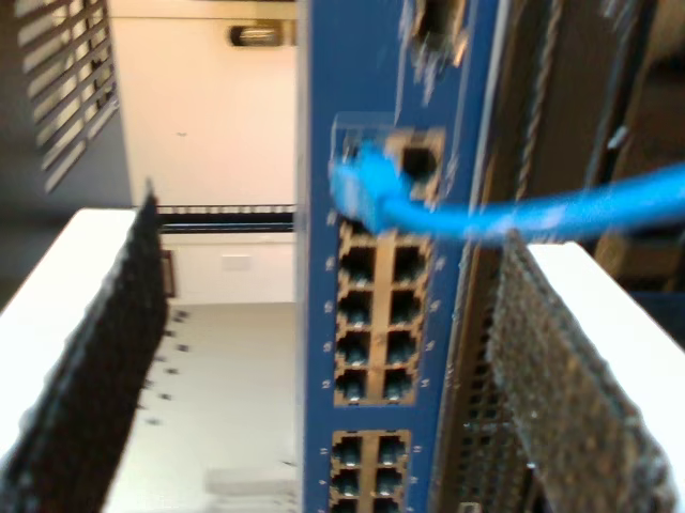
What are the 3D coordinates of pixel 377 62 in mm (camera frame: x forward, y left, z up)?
(158, -7, 46)

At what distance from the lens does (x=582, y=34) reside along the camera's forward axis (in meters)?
0.153

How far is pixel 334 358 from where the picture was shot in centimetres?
20.7

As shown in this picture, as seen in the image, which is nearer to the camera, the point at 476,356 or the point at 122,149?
the point at 476,356

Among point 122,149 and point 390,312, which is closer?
point 390,312

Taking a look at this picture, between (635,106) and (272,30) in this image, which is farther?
(272,30)

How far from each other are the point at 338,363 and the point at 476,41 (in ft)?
0.345

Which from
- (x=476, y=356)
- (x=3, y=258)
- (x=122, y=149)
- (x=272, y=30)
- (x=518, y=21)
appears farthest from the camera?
(x=272, y=30)

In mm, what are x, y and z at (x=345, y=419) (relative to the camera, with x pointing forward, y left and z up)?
(221, 2, -56)

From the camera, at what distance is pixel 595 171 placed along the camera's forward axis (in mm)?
173

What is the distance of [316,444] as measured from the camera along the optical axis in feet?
0.738

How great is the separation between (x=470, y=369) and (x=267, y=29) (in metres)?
1.949

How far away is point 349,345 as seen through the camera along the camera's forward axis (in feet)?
0.689

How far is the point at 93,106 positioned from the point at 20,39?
0.452 feet

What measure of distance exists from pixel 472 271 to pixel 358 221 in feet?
0.124

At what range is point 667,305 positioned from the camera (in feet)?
0.628

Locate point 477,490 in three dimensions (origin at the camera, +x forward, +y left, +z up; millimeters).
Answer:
(239, -46, -86)

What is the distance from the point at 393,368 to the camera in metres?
0.214

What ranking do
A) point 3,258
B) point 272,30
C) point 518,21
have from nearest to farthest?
point 518,21, point 3,258, point 272,30

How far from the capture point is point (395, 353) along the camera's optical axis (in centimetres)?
21.2

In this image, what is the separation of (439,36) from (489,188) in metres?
0.042

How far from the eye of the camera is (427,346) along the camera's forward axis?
0.686ft

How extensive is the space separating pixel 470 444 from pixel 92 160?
38.4 cm
